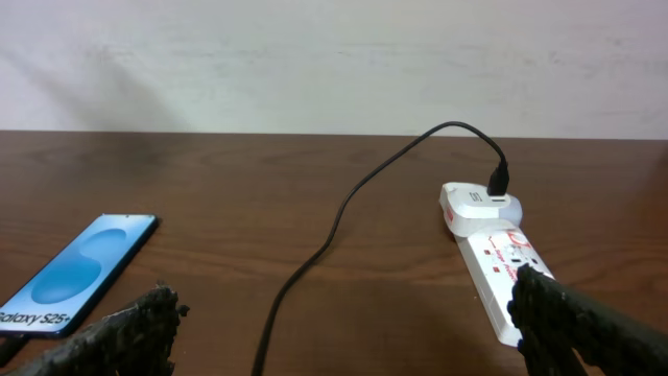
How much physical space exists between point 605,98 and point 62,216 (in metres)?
0.81

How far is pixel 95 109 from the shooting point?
2.040 ft

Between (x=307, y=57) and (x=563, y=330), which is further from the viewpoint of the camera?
(x=307, y=57)

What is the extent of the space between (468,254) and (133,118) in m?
0.61

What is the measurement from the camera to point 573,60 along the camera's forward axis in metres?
0.53

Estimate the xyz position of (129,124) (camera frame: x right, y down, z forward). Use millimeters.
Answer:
(-378, -116, 633)

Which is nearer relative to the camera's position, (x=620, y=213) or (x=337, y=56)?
(x=620, y=213)

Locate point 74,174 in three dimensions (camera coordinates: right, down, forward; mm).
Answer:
(-374, -17, 490)

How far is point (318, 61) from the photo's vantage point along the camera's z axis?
552 mm

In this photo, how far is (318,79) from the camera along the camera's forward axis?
567mm

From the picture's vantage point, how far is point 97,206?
42.2 cm

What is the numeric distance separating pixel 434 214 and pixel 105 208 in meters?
0.41

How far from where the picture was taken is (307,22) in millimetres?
522

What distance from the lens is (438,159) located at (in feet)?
1.75

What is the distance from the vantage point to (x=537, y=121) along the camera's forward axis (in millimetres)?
581

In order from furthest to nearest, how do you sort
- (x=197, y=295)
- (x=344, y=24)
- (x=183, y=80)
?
(x=183, y=80) → (x=344, y=24) → (x=197, y=295)

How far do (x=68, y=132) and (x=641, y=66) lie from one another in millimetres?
988
